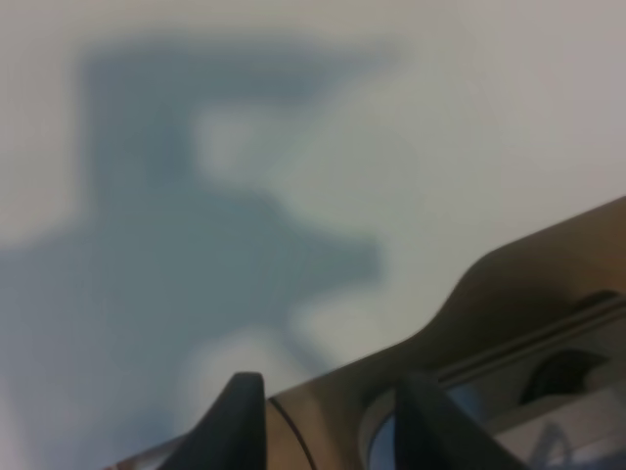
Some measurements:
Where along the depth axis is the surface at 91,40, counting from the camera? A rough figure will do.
26 cm
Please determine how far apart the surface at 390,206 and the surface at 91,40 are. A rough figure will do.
15 cm
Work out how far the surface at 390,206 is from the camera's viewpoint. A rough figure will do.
28 cm
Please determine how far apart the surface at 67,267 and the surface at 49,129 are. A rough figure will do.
6 cm
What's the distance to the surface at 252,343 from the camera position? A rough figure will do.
28 cm
